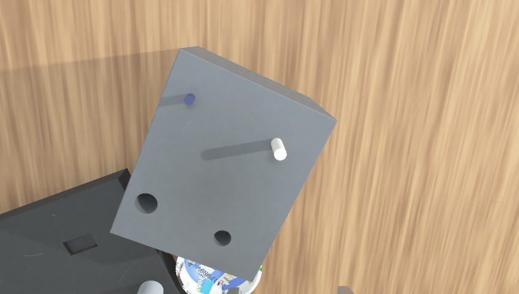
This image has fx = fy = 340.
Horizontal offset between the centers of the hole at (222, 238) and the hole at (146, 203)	4.2 cm
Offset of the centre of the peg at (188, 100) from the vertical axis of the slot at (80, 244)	13.6 cm
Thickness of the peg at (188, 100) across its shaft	0.4 cm
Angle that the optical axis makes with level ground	73°
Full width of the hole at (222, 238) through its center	0.9 cm
